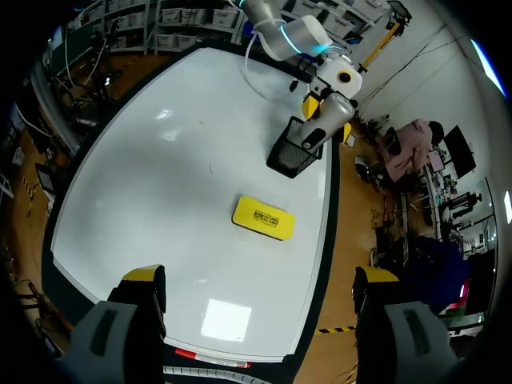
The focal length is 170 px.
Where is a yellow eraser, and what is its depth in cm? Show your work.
Position in the image: (253, 215)
Edges: (236, 208), (292, 230)
Apparent span = √((292 - 236)² + (230 - 208)²) = 60 px
Physical span ≈ 10.9 cm
Distance = focal length · physical span / apparent span = 170 · 10.9 / 60 = 30.9 cm
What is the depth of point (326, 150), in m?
0.444
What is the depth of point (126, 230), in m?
0.226
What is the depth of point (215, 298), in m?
0.241
